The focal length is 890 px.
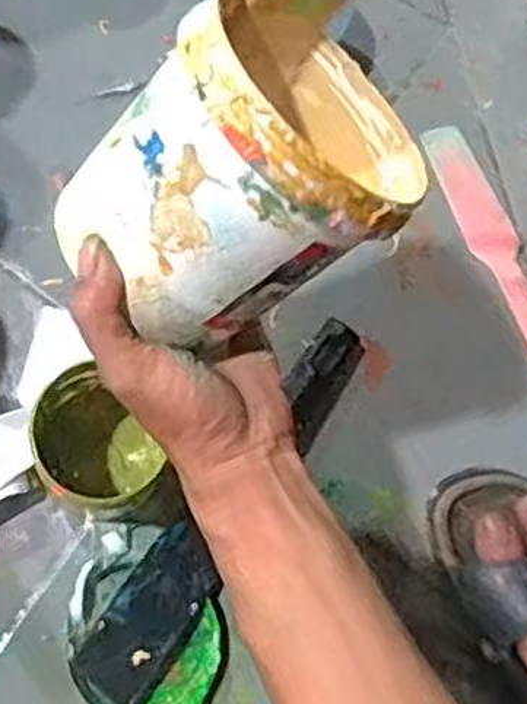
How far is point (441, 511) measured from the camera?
63.1 centimetres

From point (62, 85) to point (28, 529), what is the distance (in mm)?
352

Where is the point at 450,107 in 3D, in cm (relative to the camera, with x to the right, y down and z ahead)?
(15.5, -20.4, 74.6)

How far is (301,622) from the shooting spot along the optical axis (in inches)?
15.17

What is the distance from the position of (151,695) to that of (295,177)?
395 millimetres

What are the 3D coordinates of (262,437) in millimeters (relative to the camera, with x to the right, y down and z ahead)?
(-2, 37, 417)

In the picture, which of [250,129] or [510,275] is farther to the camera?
[510,275]

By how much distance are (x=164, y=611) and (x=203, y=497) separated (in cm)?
22.8

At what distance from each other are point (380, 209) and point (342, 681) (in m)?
0.183

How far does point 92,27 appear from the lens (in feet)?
2.371

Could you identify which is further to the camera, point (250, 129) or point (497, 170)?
point (497, 170)

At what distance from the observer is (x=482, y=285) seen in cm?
70.4

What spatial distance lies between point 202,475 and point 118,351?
6.6 centimetres

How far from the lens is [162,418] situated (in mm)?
390

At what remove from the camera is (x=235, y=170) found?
0.336 metres

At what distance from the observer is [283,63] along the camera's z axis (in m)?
0.421

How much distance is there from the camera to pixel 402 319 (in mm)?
686

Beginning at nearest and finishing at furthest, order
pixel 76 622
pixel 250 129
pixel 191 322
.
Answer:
1. pixel 250 129
2. pixel 191 322
3. pixel 76 622

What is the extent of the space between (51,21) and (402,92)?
0.304m

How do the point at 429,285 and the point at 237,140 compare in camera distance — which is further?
the point at 429,285

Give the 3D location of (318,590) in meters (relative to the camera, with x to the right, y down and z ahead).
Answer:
(0.021, 0.096, 0.393)

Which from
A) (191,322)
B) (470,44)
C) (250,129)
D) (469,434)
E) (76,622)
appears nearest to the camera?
(250,129)

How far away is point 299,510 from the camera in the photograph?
411mm
